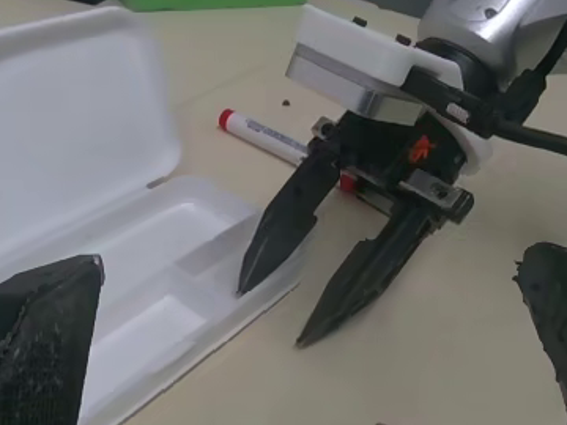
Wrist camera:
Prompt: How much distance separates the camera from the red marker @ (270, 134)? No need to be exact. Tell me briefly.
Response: Roughly 40 cm from the viewpoint.

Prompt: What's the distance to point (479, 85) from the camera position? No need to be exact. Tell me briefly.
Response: Roughly 27 cm from the viewpoint.

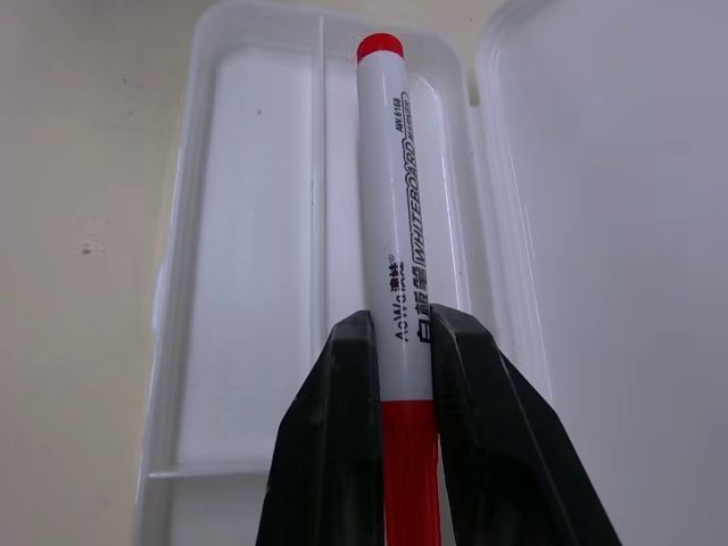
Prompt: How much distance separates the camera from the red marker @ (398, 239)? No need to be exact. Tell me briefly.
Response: Roughly 10 cm from the viewpoint.

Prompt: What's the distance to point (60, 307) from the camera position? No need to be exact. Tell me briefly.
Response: Roughly 11 cm from the viewpoint.

